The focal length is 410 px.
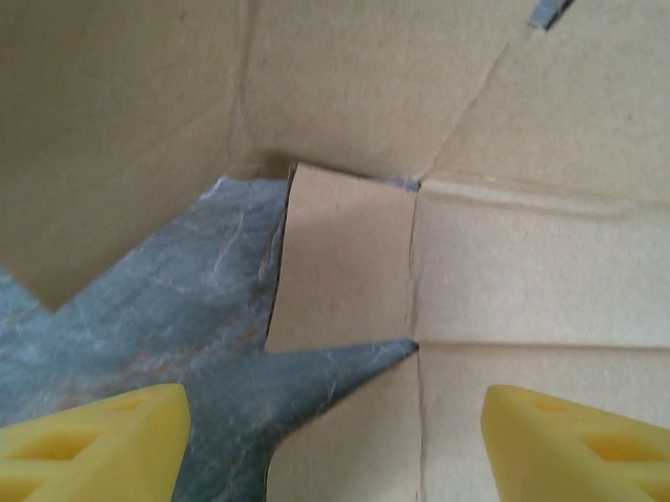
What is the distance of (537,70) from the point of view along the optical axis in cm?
9.0

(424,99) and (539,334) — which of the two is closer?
(424,99)

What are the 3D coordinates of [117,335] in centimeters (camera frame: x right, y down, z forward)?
(-5.3, 2.1, 10.3)

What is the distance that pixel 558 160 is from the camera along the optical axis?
0.122 meters

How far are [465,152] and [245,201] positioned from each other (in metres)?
0.065

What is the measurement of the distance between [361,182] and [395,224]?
0.67 inches

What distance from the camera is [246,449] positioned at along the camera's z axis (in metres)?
0.106

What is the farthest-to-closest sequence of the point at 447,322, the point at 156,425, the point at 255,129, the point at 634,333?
1. the point at 634,333
2. the point at 447,322
3. the point at 255,129
4. the point at 156,425

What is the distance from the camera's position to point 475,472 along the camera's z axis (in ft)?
0.407

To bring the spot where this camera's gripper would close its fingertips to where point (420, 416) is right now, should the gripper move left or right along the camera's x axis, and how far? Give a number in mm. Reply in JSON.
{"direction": "right", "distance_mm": 26}

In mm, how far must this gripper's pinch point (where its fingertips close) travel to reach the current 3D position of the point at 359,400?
27

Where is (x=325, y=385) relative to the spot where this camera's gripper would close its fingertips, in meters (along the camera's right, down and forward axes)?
(-0.003, 0.003, 0.022)

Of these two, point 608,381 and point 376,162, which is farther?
point 608,381

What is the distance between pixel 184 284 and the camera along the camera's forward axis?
11.0 cm

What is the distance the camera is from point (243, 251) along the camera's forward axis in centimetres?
11.6

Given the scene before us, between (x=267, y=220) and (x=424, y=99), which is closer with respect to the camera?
(x=424, y=99)

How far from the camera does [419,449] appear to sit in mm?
120

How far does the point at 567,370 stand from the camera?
142mm

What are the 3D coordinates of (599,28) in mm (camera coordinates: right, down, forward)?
(53, -44, 81)

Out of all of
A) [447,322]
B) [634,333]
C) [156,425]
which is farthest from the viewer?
[634,333]

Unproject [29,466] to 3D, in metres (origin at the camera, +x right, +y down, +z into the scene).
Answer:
(-0.043, 0.031, 0.059)

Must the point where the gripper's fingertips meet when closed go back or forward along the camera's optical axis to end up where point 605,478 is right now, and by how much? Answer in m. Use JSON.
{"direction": "back", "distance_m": 0.037}

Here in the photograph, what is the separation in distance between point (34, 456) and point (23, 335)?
1.60 inches

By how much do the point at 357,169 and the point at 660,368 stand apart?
14.0cm

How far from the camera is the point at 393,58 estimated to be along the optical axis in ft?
0.279

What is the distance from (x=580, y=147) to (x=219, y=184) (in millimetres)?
104

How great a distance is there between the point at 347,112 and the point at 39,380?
0.317 feet
